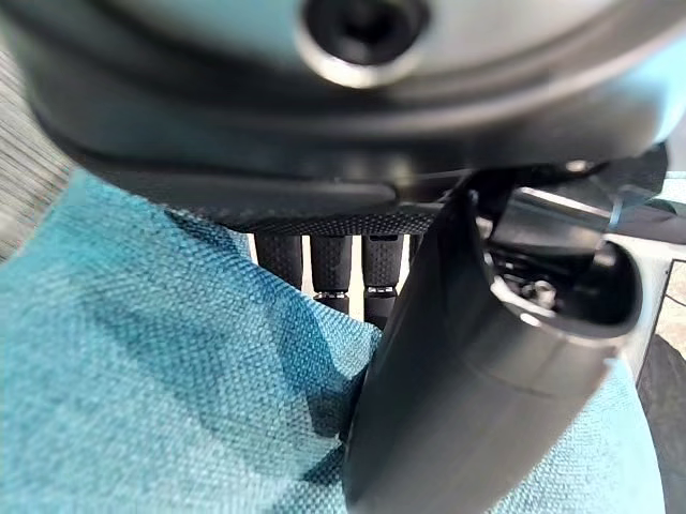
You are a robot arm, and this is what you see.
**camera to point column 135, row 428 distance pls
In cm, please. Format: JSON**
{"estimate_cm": 8.4}

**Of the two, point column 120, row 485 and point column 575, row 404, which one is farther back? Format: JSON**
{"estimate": "point column 120, row 485"}

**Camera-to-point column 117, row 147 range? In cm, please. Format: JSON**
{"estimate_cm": 5.3}

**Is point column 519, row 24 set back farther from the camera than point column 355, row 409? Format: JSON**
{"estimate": false}

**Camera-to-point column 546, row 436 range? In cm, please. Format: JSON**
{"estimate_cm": 6.4}

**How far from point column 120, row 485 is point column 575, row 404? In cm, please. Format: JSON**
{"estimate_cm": 11.9}

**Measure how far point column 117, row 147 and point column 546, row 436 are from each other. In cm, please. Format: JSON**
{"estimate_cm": 9.4}

